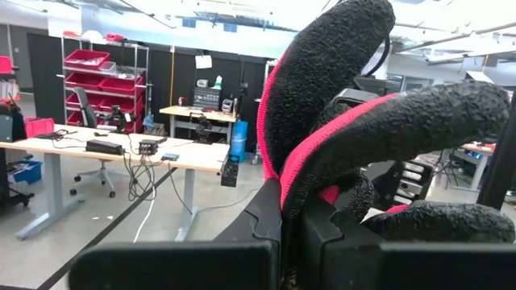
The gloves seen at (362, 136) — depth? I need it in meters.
0.08
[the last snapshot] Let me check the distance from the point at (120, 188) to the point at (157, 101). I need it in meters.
2.12
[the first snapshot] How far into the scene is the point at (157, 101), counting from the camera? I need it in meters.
4.71
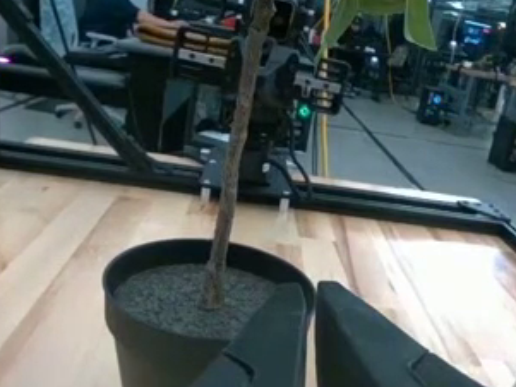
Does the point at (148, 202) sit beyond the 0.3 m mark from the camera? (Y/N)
Y
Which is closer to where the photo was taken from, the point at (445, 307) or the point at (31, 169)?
point at (445, 307)
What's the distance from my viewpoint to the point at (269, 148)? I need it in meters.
0.76
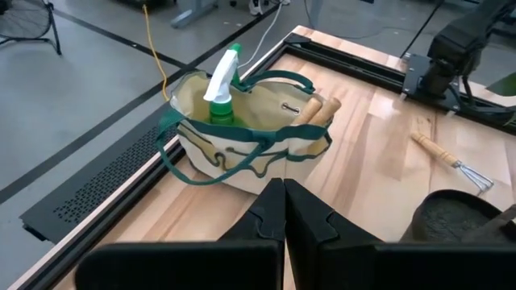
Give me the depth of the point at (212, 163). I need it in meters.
0.33
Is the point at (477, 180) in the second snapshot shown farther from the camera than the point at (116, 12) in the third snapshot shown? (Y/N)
Y
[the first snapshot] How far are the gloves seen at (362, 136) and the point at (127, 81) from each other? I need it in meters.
5.02
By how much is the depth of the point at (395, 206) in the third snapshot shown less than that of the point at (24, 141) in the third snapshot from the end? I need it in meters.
1.49
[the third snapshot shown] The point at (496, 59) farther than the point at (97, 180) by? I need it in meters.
2.15
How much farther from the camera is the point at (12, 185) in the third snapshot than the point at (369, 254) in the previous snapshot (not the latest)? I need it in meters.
0.61
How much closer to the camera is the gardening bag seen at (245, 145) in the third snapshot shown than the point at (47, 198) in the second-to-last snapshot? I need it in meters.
0.37
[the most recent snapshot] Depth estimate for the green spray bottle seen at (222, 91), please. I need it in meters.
0.33
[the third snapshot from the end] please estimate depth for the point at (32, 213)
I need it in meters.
2.34
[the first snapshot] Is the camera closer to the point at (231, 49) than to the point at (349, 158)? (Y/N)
N
